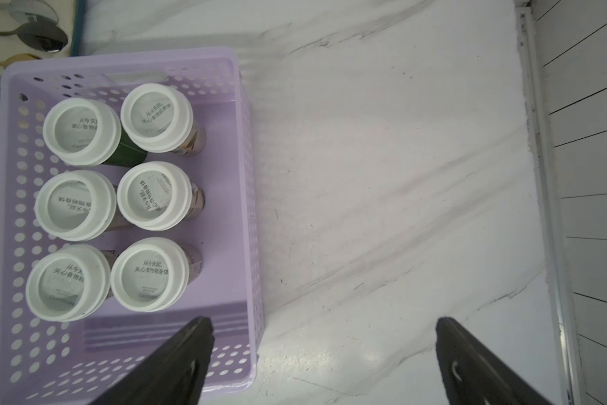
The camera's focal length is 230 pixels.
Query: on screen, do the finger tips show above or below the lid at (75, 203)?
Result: The finger tips appear below the lid at (75, 203) in the picture.
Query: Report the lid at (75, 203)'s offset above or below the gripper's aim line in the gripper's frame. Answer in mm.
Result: The up/down move of the end effector in its own frame that lines it up with the lid at (75, 203) is 32 millimeters down.
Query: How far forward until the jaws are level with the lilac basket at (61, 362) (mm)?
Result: About 98 millimeters.
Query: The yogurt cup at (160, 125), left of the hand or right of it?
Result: Left!
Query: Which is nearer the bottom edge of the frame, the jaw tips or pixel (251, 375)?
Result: Pixel (251, 375) is closer to the bottom edge than the jaw tips.
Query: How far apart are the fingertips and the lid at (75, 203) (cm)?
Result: That's about 32.1 centimeters.
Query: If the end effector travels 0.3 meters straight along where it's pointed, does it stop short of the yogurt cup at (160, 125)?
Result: No.
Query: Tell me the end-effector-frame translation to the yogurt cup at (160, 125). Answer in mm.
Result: It's 186 millimeters left, 38 millimeters up and 204 millimeters forward.
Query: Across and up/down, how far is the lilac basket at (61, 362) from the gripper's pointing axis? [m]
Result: You'd move 0.311 meters left and 0.197 meters down.
